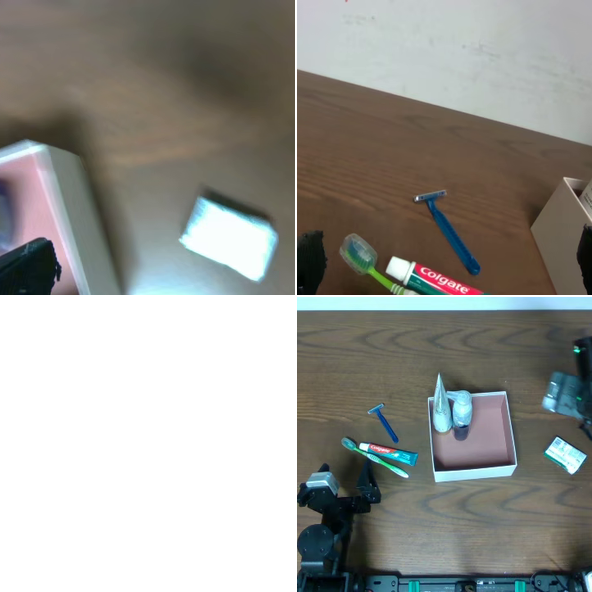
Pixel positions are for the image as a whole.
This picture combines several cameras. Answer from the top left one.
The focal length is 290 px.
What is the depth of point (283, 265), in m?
0.335
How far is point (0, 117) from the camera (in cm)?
35.2
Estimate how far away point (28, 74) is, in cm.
35.8
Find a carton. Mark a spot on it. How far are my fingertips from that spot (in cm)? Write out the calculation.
Where the fingertips would meet: at (189, 265), depth ≈ 9.5 cm
Carton: at (229, 235), depth ≈ 33.7 cm
Ahead = object depth - fingertip depth = 33.7 - 9.5 = 24.2 cm
Right of the fingertips ≈ 4.5 cm
Down from the fingertips ≈ 5.4 cm
Straight-line distance = sqrt(ahead^2 + right^2 + down^2) = sqrt(24.2^2 + 4.5^2 + 5.4^2) = 25.2 cm
